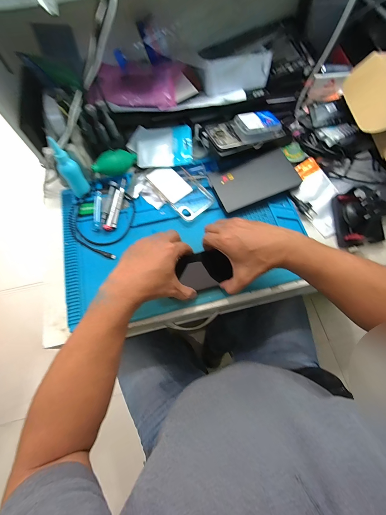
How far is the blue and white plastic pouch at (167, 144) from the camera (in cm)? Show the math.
Edges: (136, 146), (192, 146)
Real size ≈ 12.4 cm
Size in pixels = 192 − 136 = 56 px
Focal length ≈ 230 px
Depth = focal length × real size / size in pixels = 230 × 12.4 / 56 = 50.9 cm
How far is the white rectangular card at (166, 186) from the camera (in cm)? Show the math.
Edges: (155, 169), (182, 198)
Real size ≈ 8.7 cm
Size in pixels = √((182 − 155)² + (198 − 169)²) = 40 px
Depth = focal length × real size / size in pixels = 230 × 8.7 / 40 = 50.0 cm
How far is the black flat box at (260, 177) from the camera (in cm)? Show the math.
Edges: (216, 195), (293, 166)
Real size ≈ 17.4 cm
Size in pixels = √((293 − 216)² + (195 − 166)²) = 82 px
Depth = focal length × real size / size in pixels = 230 × 17.4 / 82 = 48.8 cm
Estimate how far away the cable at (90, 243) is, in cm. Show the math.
Edges: (68, 216), (135, 216)
Real size ≈ 13.9 cm
Size in pixels = 135 − 68 = 67 px
Depth = focal length × real size / size in pixels = 230 × 13.9 / 67 = 47.7 cm
